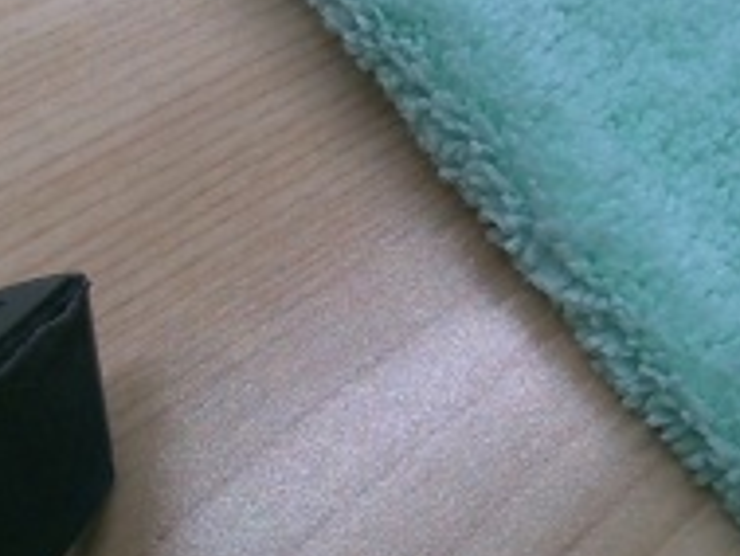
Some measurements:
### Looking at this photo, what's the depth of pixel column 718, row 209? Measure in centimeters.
9.7

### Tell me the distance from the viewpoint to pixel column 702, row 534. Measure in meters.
0.090

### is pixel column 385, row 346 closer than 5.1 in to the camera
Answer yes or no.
Yes.

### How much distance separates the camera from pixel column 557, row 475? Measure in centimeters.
9.5

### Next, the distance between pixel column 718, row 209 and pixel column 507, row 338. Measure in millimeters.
29

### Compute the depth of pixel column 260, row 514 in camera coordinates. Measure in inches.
3.7

